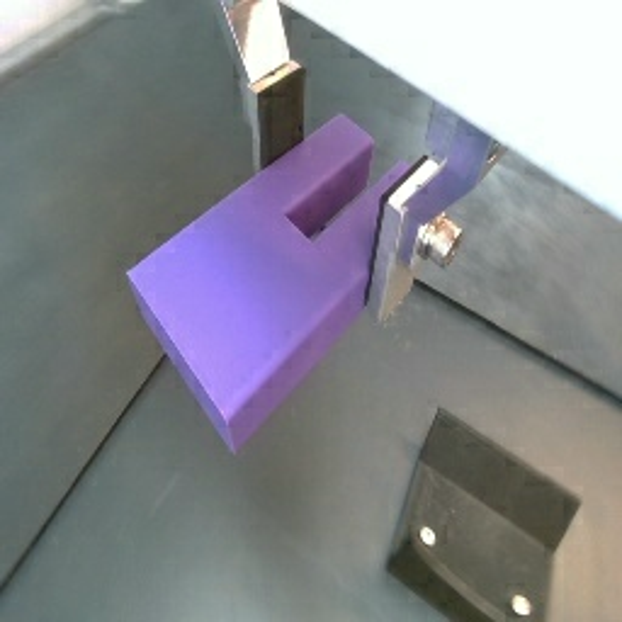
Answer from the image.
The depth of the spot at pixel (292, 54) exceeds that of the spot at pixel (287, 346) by 342 millimetres.
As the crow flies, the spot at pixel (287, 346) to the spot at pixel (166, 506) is 257 millimetres.
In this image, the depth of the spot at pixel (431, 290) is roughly 437 millimetres.
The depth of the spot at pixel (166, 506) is 320 millimetres.
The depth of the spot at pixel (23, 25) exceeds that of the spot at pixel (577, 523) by 224 millimetres.
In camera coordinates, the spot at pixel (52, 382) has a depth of 310 millimetres.
